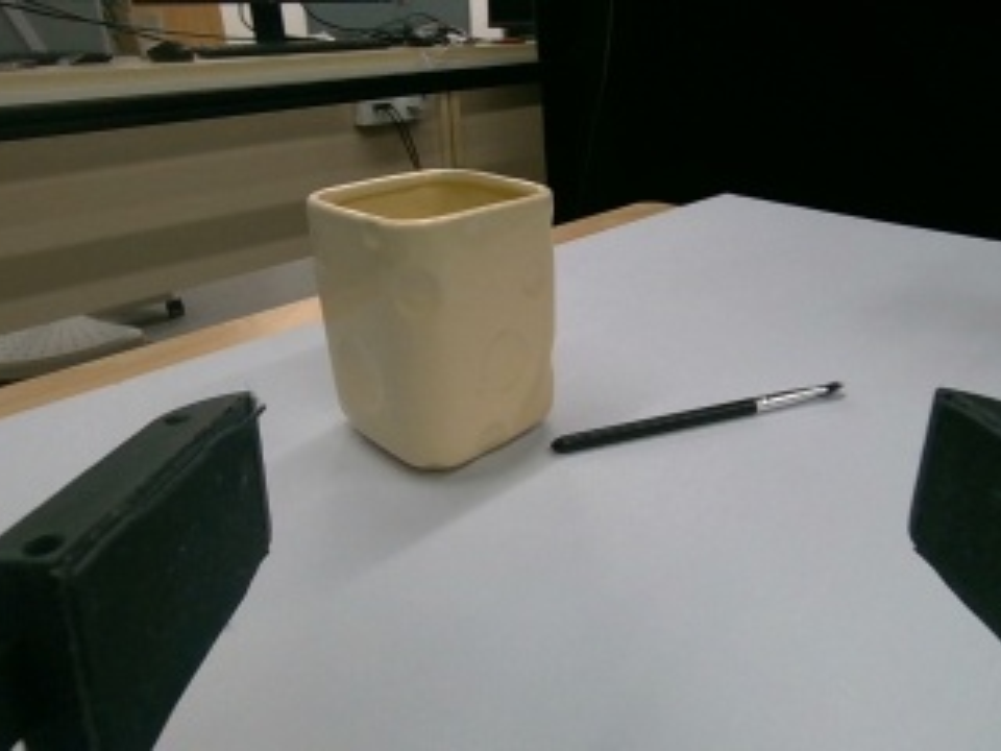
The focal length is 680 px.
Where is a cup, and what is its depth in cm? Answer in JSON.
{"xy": [436, 314], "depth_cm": 24.9}
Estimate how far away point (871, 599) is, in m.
0.220
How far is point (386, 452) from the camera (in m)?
0.306
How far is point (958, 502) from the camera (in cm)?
8.5
